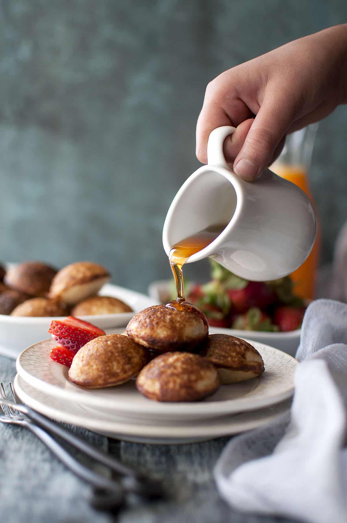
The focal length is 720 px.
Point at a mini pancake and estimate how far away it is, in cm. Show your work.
Position in the image: (177, 378)
Endpoints: (137, 380), (218, 377)
Size in the image = √((218 − 137)² + (380 − 377)²) = 81 px
True size ≈ 5.2 cm
Distance = focal length × true size / size in the image = 720 × 5.2 / 81 = 46.2 cm
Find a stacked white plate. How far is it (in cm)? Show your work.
Position in the image: (150, 414)
Endpoints: (18, 395), (288, 405)
Size in the image = √((288 − 18)² + (405 − 395)²) = 270 px
True size ≈ 17.6 cm
Distance = focal length × true size / size in the image = 720 × 17.6 / 270 = 46.9 cm
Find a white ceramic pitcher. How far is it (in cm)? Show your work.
Position in the image: (246, 215)
Endpoints: (181, 187), (308, 251)
Size in the image = √((308 − 181)² + (251 − 187)²) = 142 px
True size ≈ 11.0 cm
Distance = focal length × true size / size in the image = 720 × 11.0 / 142 = 55.8 cm
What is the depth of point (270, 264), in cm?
56.1
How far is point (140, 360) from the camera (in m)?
0.495
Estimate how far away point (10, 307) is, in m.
0.724
